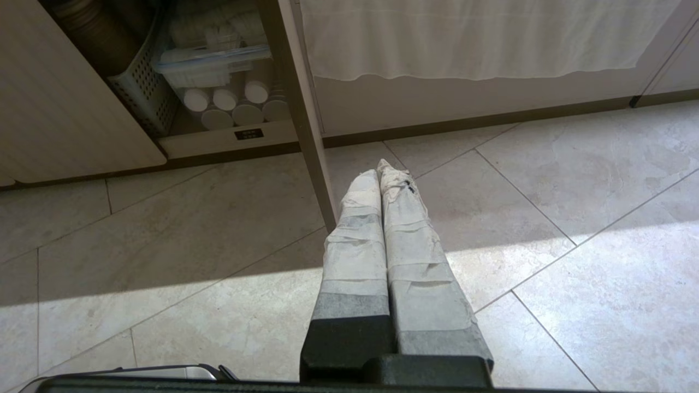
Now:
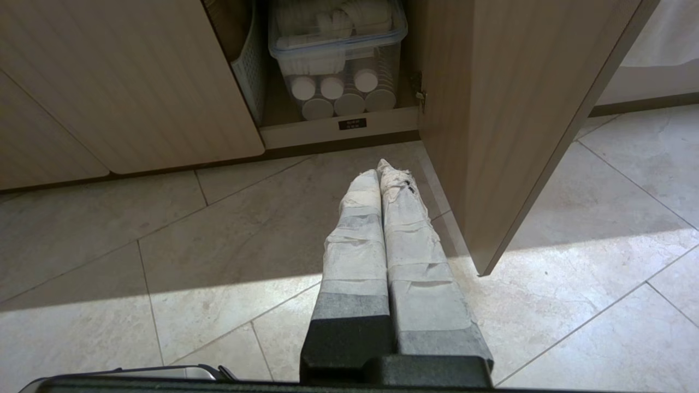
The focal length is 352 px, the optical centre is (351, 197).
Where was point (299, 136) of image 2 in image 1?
[200, 146]
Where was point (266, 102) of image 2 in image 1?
[172, 113]
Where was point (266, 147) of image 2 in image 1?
[168, 157]
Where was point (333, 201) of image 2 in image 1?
[231, 210]
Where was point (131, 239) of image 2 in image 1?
[32, 247]
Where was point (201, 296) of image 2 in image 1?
[88, 304]
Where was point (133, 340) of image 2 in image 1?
[13, 349]
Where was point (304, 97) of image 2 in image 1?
[198, 108]
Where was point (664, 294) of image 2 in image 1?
[525, 302]
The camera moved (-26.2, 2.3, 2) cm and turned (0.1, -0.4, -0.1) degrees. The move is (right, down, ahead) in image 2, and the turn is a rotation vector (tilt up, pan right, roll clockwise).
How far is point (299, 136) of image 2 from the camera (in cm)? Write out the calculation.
In image 1: (200, 146)
Lens distortion: small
With the camera's turn undone = (200, 146) rotated by (-0.1, 0.4, 0.1) degrees = (203, 147)
Shift in x = 203 - 299 = -96 px
Pixels from centre = 203 - 351 = -148 px
Depth = (focal length · move right - pixels from centre · move ahead) / shift = (352 · (-26.2) - (-148) · 2) / (-96) = (-9222.4 - (-296)) / (-96) = -8926.4 / (-96) = 93.0 cm
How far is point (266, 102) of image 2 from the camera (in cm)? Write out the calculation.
In image 1: (172, 113)
Lens distortion: small
With the camera's turn undone = (172, 113) rotated by (-0.1, 0.4, 0.1) degrees = (175, 114)
Shift in x = 175 - 266 = -91 px
Pixels from centre = 175 - 351 = -176 px
Depth = (focal length · move right - pixels from centre · move ahead) / shift = (352 · (-26.2) - (-176) · 2) / (-91) = (-9222.4 - (-352)) / (-91) = -8870.4 / (-91) = 97.5 cm
